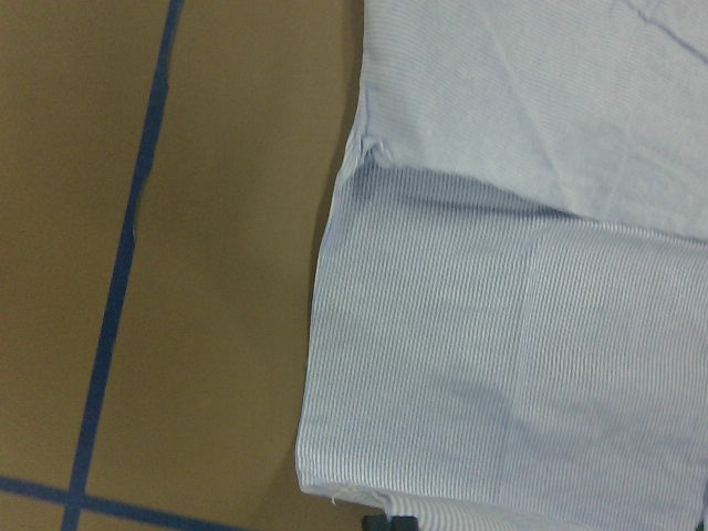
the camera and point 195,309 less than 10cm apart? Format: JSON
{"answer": false}
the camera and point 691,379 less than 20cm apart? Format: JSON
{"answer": false}
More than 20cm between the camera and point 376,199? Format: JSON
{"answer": true}
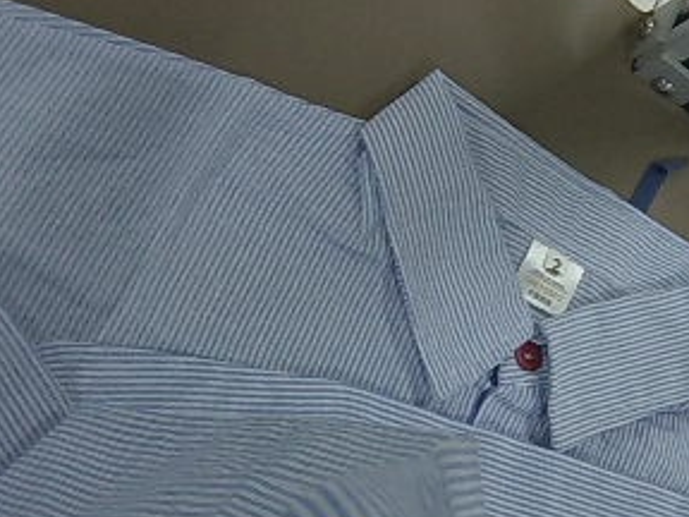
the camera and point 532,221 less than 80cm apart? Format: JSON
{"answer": true}
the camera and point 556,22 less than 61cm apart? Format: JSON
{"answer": true}
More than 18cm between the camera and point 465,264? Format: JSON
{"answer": true}
